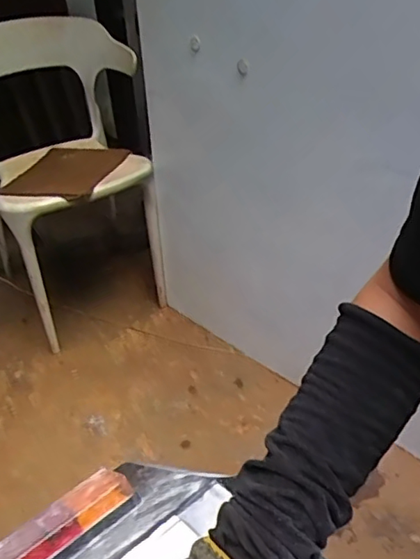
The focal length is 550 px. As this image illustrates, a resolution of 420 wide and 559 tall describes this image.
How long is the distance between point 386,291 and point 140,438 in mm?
960

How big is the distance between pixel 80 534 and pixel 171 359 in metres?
1.00

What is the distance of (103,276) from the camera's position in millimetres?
1909

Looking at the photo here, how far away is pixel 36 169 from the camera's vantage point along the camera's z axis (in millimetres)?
1472

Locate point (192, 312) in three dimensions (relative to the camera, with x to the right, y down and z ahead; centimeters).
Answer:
(-5.2, 10.0, 166.2)

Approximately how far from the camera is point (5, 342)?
5.114 ft

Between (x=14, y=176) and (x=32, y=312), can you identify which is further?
(x=32, y=312)

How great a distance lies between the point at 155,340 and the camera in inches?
61.21

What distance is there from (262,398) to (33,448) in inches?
21.47

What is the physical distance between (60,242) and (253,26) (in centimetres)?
88.5

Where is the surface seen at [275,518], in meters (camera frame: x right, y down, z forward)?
(0.040, 0.147, 0.333)

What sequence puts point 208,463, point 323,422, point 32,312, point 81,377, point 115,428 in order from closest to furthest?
point 323,422
point 208,463
point 115,428
point 81,377
point 32,312

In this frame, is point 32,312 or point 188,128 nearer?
point 188,128

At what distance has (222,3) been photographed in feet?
3.64

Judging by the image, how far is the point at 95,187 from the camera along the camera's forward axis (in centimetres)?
132.6

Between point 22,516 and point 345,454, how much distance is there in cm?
97.7

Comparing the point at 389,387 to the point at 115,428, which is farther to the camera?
the point at 115,428

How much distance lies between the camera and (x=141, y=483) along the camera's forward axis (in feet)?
1.78

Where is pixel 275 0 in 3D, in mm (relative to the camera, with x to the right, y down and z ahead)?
(133, -575, 1174)

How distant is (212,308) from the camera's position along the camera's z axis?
5.509 ft

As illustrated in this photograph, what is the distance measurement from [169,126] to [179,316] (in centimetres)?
57.8

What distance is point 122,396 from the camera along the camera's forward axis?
1.38m

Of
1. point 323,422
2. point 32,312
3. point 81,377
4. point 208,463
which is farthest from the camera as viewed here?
point 32,312
